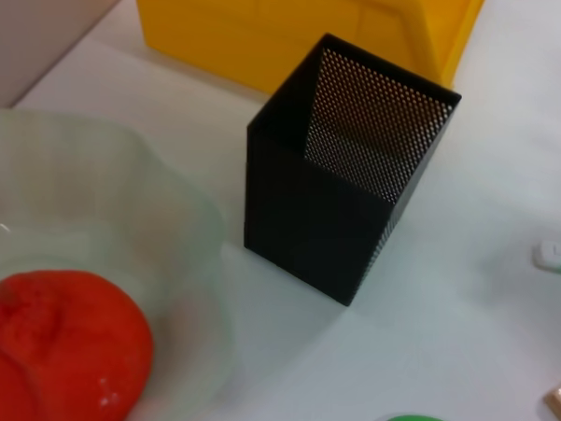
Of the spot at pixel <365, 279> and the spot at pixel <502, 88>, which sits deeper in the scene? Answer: The spot at pixel <502, 88>
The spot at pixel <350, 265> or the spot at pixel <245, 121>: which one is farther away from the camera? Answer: The spot at pixel <245, 121>
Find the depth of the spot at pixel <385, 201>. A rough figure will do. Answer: About 23 centimeters
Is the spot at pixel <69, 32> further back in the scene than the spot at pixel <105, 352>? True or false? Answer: True
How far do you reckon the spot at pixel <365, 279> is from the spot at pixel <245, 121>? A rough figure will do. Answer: About 14 centimeters
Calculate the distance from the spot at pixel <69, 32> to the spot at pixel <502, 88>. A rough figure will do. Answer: About 31 centimeters
